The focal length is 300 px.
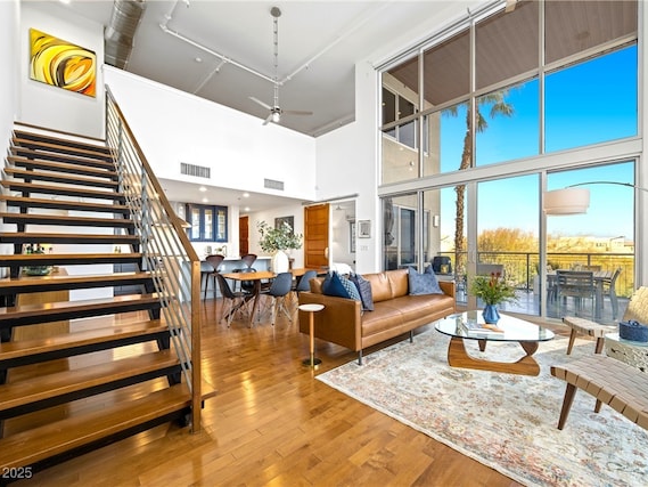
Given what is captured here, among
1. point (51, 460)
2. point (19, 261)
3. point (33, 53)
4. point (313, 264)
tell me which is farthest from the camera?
point (313, 264)

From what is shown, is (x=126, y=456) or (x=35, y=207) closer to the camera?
(x=126, y=456)

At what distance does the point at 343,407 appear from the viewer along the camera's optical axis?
2308mm

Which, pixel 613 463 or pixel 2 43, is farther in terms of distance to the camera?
pixel 2 43

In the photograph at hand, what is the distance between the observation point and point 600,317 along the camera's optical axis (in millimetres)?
4163

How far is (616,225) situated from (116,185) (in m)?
6.61

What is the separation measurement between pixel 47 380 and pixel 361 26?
6888 mm

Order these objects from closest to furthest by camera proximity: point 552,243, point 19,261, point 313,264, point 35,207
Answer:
point 19,261, point 35,207, point 552,243, point 313,264

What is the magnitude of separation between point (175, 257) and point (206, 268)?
4778mm

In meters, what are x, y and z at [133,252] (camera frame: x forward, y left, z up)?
(3.18, 1.95, -0.09)

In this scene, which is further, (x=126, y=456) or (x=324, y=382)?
(x=324, y=382)

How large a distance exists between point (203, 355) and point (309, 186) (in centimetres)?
547

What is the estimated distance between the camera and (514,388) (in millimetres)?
2550

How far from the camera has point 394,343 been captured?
3729 mm

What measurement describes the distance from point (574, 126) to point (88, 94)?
832 cm

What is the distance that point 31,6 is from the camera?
212 inches

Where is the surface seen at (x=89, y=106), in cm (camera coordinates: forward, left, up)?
(588, 444, 259)

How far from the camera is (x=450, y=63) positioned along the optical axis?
5.85 m

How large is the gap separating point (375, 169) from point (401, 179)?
67 cm

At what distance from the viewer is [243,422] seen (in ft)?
7.02

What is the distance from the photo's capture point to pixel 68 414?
2192 millimetres

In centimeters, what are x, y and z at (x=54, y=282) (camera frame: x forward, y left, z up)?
(228, 197, -28)

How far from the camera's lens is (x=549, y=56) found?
458 centimetres
